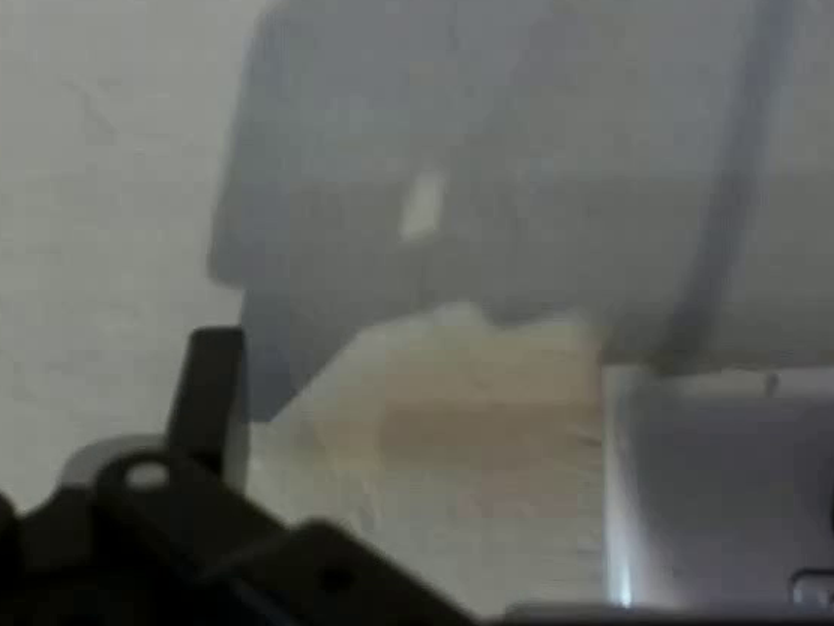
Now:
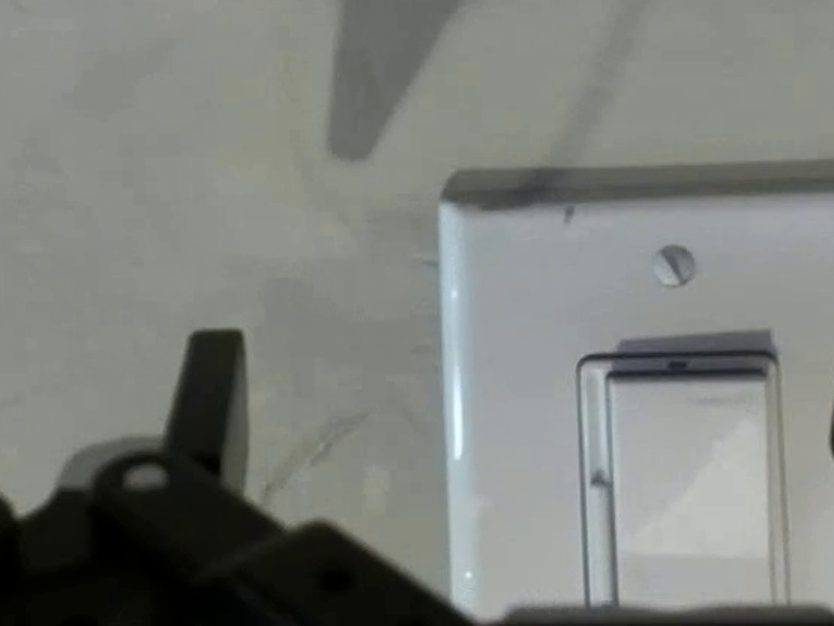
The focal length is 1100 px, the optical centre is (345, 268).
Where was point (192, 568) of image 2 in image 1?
on the gripper
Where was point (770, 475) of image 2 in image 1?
out of view
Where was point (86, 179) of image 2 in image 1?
[169, 326]
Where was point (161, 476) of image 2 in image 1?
on the gripper
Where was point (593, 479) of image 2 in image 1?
out of view
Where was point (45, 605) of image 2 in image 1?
on the gripper
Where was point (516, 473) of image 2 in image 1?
out of view
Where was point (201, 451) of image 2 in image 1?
on the gripper
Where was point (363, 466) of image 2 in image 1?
out of view
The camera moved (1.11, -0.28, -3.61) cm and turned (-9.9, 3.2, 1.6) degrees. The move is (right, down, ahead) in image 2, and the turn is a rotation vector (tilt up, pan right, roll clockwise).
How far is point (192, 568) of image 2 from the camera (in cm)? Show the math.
In image 1: it moves with the camera, so can't triangulate
Estimated depth ≈ 10.0 cm
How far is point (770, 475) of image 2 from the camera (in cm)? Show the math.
In image 1: out of view, so can't triangulate
Estimated depth ≈ 18.2 cm
